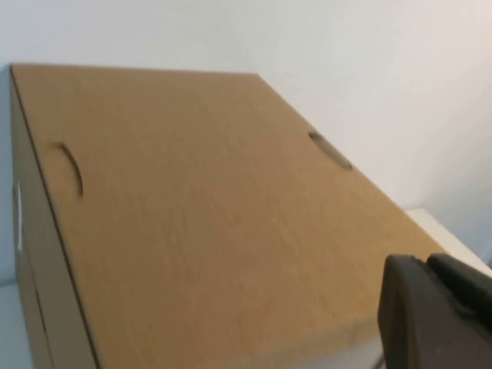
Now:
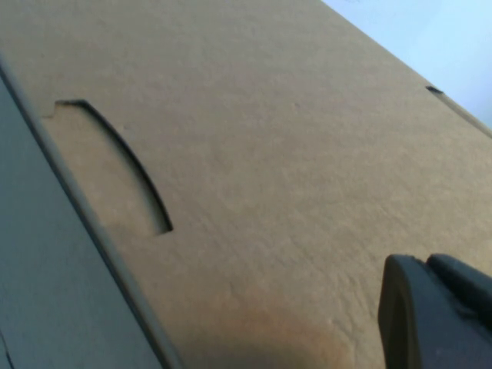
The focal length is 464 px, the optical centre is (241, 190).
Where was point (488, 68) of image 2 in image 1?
[453, 129]
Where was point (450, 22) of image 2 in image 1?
[394, 98]
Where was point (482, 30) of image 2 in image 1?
[431, 100]
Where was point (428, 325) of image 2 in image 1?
on the gripper
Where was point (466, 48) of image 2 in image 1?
[419, 115]
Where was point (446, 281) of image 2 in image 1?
on the gripper
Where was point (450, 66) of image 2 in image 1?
[407, 129]
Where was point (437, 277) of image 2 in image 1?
on the gripper
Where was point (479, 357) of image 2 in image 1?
on the gripper
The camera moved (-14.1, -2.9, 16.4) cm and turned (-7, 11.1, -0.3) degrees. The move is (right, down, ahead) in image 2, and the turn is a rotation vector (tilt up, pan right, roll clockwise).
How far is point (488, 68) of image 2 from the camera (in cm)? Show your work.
Match in image 1: (453, 129)
Lens distortion: small
Without the rotation = (453, 129) rotated by (7, -11.1, 0.3) degrees = (356, 77)
Parallax in x = 356 - 488 = -132 px
Pixels from centre = 356 - 241 = 115 px
Depth = (focal length × move right - pixels from centre × move ahead) / parallax = (464 × (-14.1) - 115 × 16.4) / (-132) = (-6542.4 - 1886) / (-132) = -8428.4 / (-132) = 63.9 cm
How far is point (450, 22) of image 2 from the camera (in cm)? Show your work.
Match in image 1: (394, 98)
Lens distortion: small
Without the rotation = (394, 98) rotated by (7, -11.1, 0.3) degrees = (303, 43)
Parallax in x = 303 - 450 = -147 px
Pixels from centre = 303 - 241 = 62 px
Depth = (focal length × move right - pixels from centre × move ahead) / parallax = (464 × (-14.1) - 62 × 16.4) / (-147) = (-6542.4 - 1016.8) / (-147) = -7559.2 / (-147) = 51.4 cm
